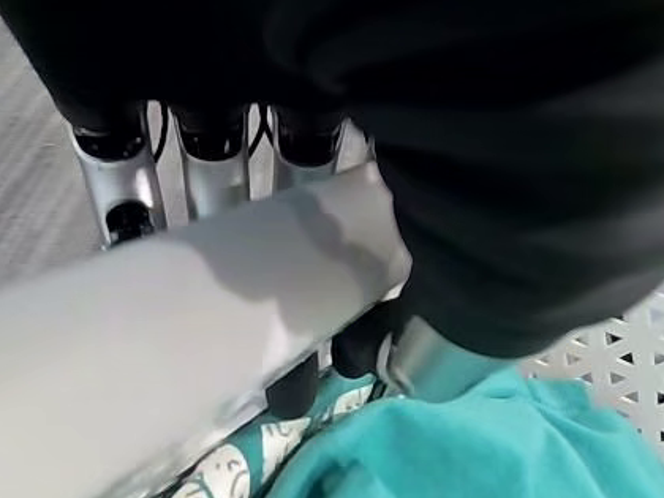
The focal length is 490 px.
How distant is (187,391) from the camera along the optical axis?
0.225 feet

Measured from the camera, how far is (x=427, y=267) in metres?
0.076

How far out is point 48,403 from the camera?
2.21 inches

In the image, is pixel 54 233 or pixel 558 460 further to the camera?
pixel 54 233

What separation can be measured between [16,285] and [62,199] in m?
0.667

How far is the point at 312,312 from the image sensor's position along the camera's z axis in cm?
8.6

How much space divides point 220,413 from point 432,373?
0.044 meters

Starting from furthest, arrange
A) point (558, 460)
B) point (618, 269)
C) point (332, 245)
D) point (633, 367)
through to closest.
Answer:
point (633, 367) > point (558, 460) > point (332, 245) > point (618, 269)

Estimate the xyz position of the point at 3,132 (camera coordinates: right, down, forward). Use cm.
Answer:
(-43.4, -15.6, 63.5)

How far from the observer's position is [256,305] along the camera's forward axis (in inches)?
3.07

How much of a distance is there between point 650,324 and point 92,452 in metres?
0.200

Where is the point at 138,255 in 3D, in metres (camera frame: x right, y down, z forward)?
(-0.029, 0.001, 0.072)

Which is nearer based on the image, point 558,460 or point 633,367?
point 558,460

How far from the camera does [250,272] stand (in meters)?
0.079

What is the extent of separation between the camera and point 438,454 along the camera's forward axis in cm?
13.5

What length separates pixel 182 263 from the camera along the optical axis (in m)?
0.073

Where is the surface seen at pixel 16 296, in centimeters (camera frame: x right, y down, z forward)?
(-4.1, 0.6, 5.9)

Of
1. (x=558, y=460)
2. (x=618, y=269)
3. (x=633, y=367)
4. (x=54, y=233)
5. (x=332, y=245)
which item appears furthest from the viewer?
(x=54, y=233)

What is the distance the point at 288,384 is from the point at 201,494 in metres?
0.031

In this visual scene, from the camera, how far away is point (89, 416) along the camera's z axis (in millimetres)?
59

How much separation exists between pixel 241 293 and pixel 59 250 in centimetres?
62.6

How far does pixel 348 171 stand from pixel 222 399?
55mm

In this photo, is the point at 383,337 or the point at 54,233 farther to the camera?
the point at 54,233
